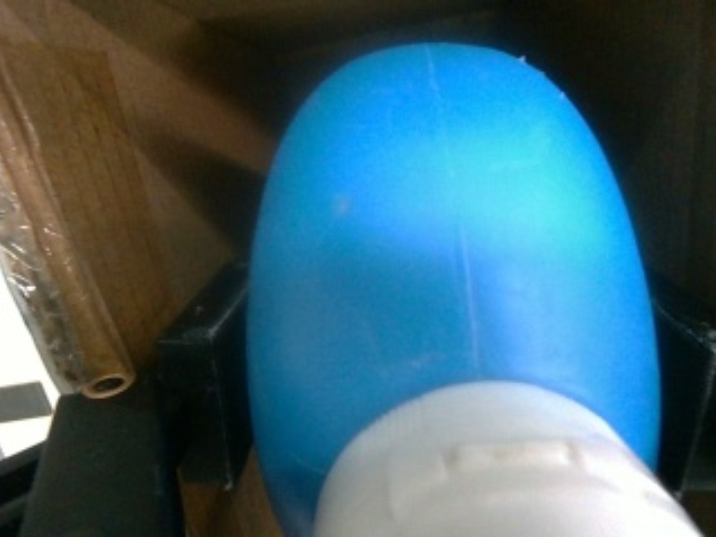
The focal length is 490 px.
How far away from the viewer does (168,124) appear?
9.0 cm

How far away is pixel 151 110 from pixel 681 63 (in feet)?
0.303

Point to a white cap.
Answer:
(493, 475)

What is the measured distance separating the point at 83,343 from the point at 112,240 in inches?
0.62

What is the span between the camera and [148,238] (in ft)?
0.268

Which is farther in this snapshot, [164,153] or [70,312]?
[164,153]

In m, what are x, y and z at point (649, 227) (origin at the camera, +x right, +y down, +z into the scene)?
(0.060, -0.009, 0.097)

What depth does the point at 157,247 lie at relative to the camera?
0.084 metres

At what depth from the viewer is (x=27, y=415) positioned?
273 mm

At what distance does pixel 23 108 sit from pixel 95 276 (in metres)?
0.022

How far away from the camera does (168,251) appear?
0.253 feet

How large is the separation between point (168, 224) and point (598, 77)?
9.7 cm

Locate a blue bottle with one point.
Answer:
(448, 224)

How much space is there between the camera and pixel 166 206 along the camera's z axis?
0.289 ft

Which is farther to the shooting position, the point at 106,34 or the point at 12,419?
the point at 12,419

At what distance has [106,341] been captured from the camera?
6.2cm

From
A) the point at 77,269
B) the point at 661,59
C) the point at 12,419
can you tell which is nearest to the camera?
the point at 77,269

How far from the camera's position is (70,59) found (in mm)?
66

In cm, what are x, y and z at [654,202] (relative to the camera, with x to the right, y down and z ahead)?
(6.1, -1.4, 9.6)
